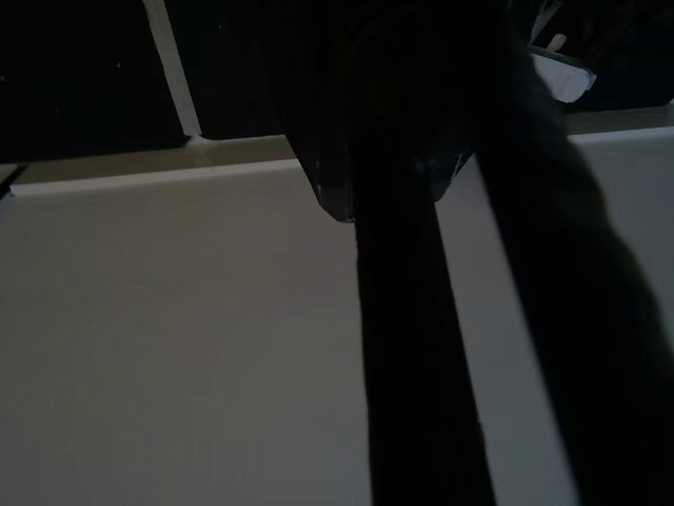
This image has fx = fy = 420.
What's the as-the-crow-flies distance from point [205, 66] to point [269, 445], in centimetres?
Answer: approx. 54.2 cm
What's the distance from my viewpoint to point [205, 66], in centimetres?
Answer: approx. 61.9 cm
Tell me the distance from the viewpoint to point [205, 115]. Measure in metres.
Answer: approx. 0.666 m
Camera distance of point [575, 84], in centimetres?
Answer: approx. 61.3 cm
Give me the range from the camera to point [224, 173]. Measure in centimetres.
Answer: approx. 64.6 cm
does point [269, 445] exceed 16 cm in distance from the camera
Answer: yes
